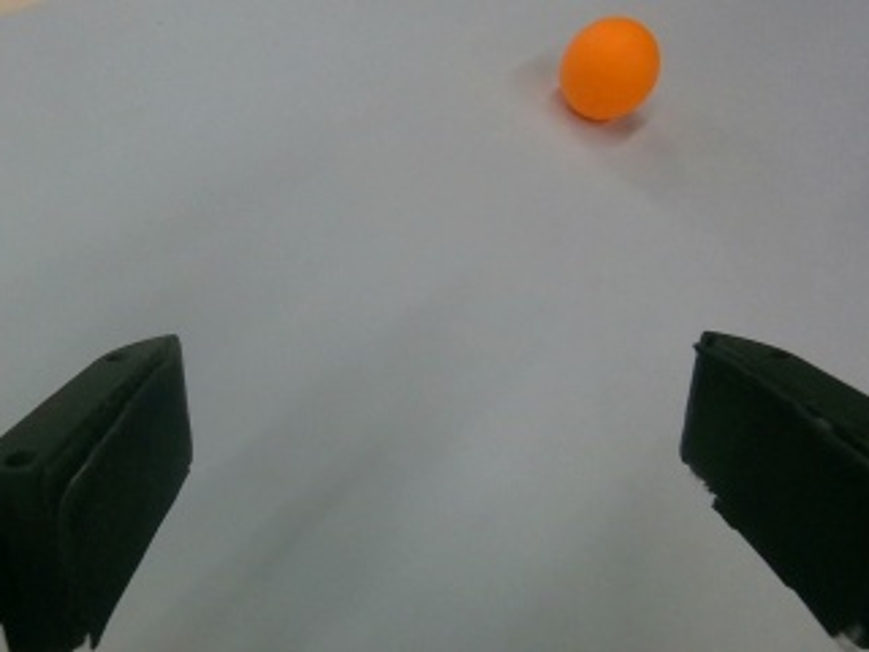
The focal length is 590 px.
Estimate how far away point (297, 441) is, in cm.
16.9
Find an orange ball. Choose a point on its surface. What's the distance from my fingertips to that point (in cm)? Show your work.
Where the fingertips would meet: at (428, 365), depth: about 11.4 cm
Orange ball: at (612, 61), depth: about 23.3 cm
Ahead = object depth - fingertip depth = 23.3 - 11.4 = 11.9 cm
Right of the fingertips: about 8.4 cm
Down from the fingertips: about -11.3 cm
Straight-line distance = sqrt(ahead^2 + right^2 + down^2) = sqrt(11.9^2 + 8.4^2 + (-11.3)^2) = 18.4 cm
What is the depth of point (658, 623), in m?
0.156
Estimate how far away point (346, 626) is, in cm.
14.6
